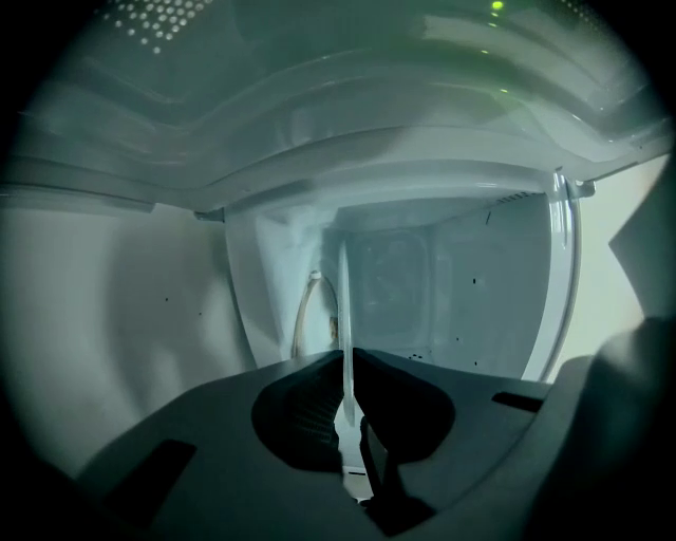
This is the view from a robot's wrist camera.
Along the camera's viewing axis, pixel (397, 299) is 0.319 m out.
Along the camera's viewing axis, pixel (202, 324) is 0.092 m out.
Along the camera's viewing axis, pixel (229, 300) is 0.119 m out.
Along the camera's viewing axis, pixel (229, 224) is 0.095 m out.
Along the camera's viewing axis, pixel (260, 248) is 0.098 m out.
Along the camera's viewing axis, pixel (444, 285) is 0.262 m out.
